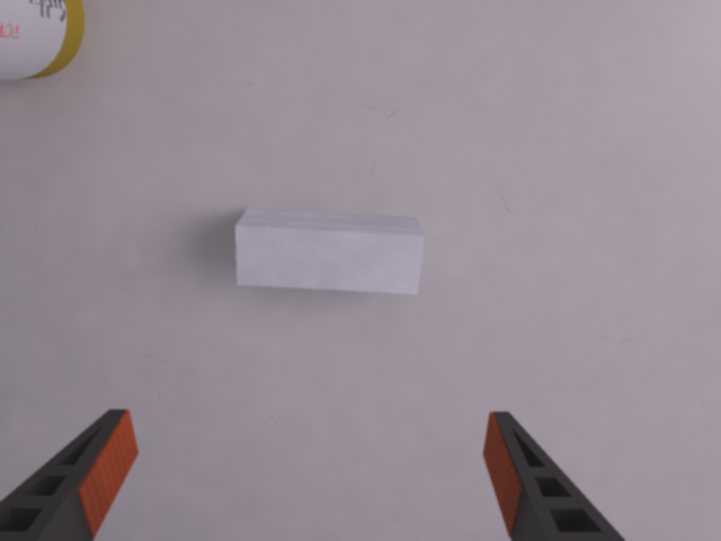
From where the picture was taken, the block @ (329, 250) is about twenty-two centimetres away.
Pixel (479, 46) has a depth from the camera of twenty-two centimetres.
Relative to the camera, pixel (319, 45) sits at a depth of twenty-two centimetres.
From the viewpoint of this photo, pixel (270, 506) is thirty-two centimetres away.
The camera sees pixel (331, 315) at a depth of twenty-seven centimetres.
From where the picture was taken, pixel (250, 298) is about twenty-seven centimetres away.
